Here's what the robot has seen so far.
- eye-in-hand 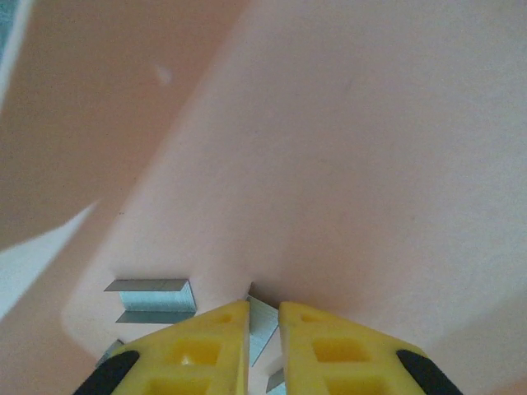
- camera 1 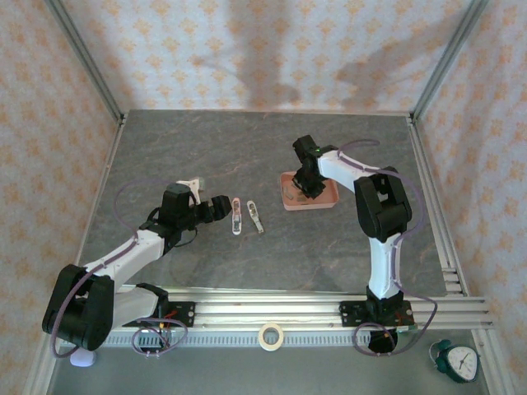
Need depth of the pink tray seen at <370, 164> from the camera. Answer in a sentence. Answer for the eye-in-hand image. Measured from the camera, the pink tray seen at <370, 164> is 73 mm away.
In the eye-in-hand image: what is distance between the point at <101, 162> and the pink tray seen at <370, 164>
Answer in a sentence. From the point at <101, 162> to the pink tray seen at <370, 164> it is 69 mm.
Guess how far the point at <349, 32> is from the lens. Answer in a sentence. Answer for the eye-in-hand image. The point at <349, 32> sits 64 mm from the camera.
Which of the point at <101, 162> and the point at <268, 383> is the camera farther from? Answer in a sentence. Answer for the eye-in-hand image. Between the point at <101, 162> and the point at <268, 383>, the greater distance from the camera belongs to the point at <268, 383>.
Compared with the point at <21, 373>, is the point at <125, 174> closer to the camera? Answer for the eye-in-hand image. Yes
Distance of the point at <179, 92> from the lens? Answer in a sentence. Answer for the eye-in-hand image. The depth of the point at <179, 92> is 75 mm.
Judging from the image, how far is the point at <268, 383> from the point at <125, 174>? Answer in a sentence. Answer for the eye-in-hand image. Taking depth into account, the point at <268, 383> and the point at <125, 174> are 81 mm apart.
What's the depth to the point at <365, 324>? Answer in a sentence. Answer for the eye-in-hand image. In camera coordinates, the point at <365, 324> has a depth of 90 mm.
